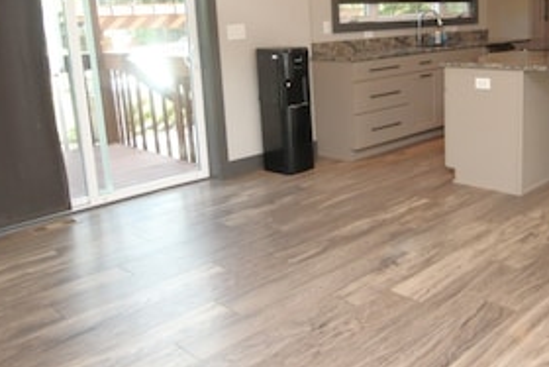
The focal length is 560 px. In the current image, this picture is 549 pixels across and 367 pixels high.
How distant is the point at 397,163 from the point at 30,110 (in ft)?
9.24

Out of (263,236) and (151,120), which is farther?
(151,120)

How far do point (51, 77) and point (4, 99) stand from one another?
32 centimetres

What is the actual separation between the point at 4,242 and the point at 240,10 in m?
2.35

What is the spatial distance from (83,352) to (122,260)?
0.91 m

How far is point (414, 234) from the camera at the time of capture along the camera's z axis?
3356 millimetres

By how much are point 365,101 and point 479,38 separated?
8.90 ft

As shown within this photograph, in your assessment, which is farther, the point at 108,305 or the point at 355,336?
the point at 108,305

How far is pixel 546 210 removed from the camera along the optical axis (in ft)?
11.4

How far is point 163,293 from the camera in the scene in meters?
3.02

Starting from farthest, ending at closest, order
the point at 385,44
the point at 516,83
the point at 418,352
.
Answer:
the point at 385,44
the point at 516,83
the point at 418,352

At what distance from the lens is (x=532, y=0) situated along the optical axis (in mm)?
6419

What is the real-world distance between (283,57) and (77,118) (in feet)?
5.13

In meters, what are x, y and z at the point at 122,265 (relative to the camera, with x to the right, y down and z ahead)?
(-0.80, 0.43, 3.40)

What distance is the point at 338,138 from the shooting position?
16.9ft

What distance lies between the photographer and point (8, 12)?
3.76 metres

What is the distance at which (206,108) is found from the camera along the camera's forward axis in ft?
15.6

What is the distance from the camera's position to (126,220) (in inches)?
162

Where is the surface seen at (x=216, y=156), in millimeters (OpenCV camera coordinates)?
(-443, -252, 4860)

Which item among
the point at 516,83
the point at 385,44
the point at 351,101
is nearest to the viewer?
the point at 516,83

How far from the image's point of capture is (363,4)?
5658 millimetres

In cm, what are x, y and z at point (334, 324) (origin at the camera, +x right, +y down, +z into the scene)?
(28, 61, 254)
